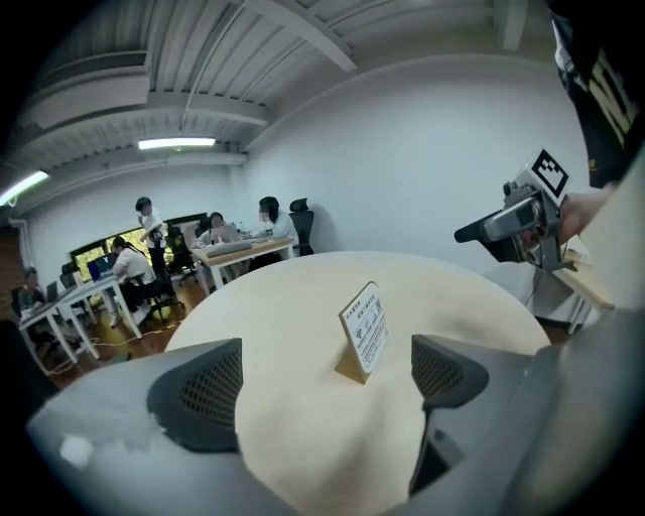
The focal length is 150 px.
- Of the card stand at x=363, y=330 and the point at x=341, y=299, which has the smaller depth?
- the card stand at x=363, y=330
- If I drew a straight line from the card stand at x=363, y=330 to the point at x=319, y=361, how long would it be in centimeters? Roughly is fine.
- 10 centimeters
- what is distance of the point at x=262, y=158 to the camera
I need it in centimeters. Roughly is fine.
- 240 centimeters
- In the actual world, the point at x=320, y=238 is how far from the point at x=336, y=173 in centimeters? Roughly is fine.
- 89 centimeters
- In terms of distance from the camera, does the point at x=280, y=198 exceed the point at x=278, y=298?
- yes
